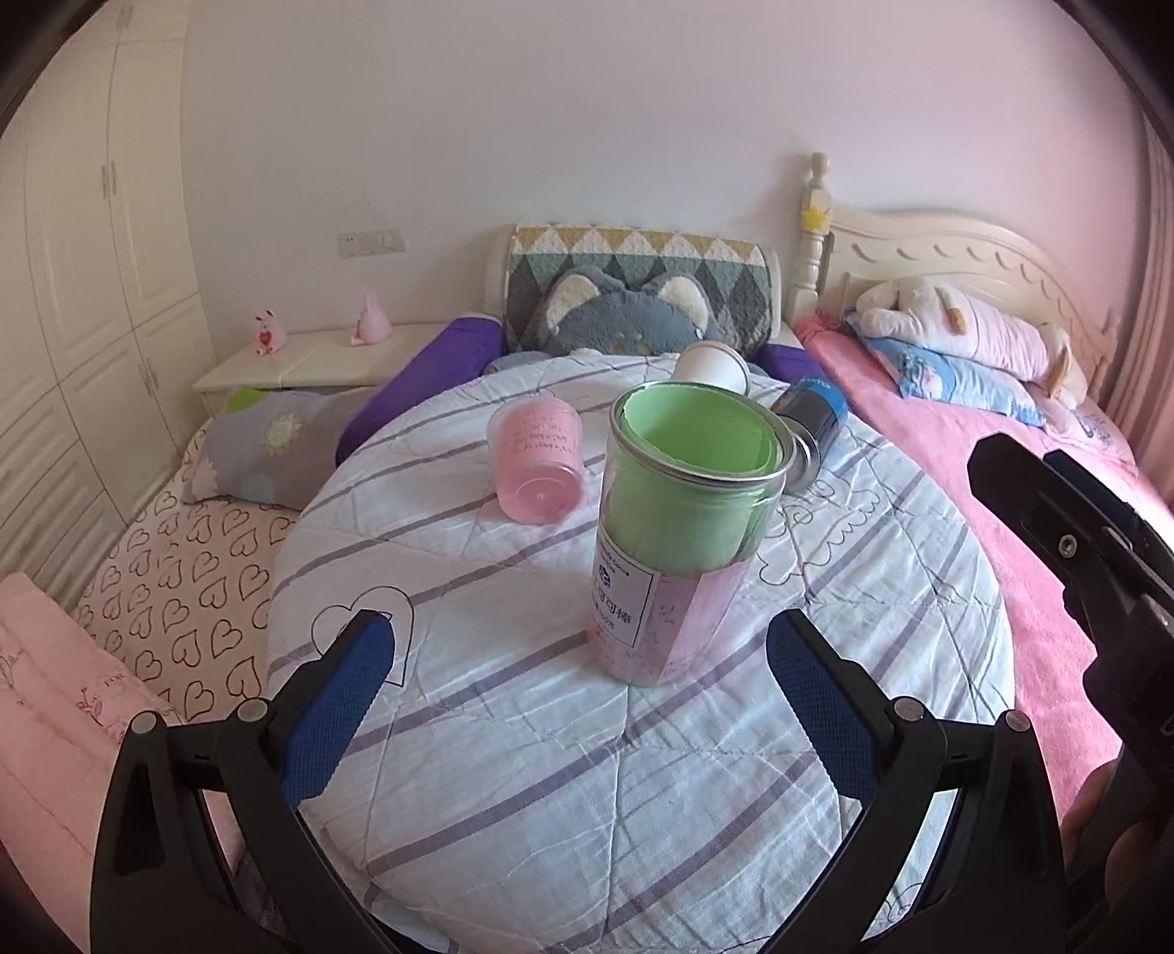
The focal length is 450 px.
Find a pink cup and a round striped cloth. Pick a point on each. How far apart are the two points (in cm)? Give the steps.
Pink cup: at (540, 463), depth ~ 26.8 cm
Round striped cloth: at (558, 771), depth ~ 16.9 cm
Difference in the image plane ~ 13.8 cm
Depth difference = 26.8 - 16.9 = 9.9 cm
Straight-line distance = sqrt(difference in the image plane**2 + depth difference**2) = sqrt(13.8**2 + 9.9**2) = 17.0 cm
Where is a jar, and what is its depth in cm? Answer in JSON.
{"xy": [679, 536], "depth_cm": 14.6}
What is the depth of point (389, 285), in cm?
125.1
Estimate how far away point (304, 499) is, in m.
0.890
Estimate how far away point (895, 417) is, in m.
0.738
